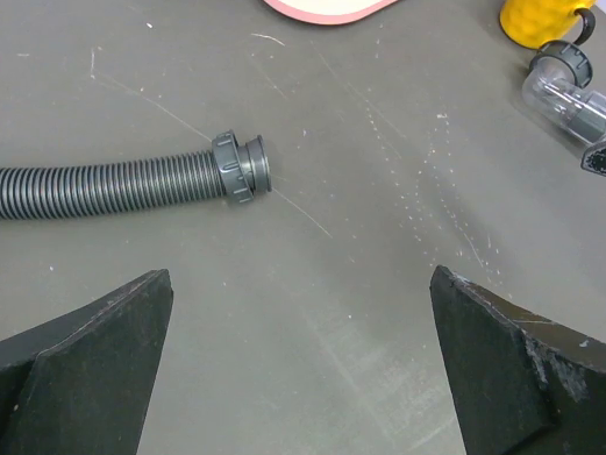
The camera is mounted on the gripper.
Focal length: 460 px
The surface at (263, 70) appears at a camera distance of 51.1 centimetres.
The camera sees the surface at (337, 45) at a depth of 53.9 centimetres.
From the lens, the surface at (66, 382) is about 8.6 centimetres away.
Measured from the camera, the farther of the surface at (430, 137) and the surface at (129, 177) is the surface at (430, 137).
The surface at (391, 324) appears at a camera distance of 42.2 centimetres.
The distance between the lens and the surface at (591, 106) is 49.1 centimetres.
